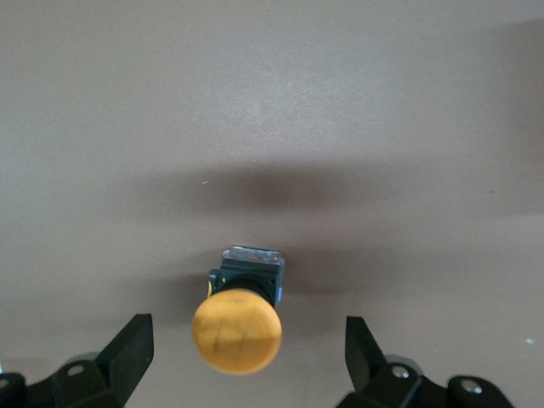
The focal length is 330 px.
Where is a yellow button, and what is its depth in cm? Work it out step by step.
Position in the image: (236, 326)
Endpoints: (192, 331), (280, 331)
Span in pixels = 280 - 192 = 88 px
Real span ≈ 3.8 cm
Distance from the camera = focal length * real span / span in pixels = 330 * 3.8 / 88 = 14.2 cm
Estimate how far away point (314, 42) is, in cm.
19.0
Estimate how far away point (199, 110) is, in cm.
19.9
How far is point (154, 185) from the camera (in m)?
0.207
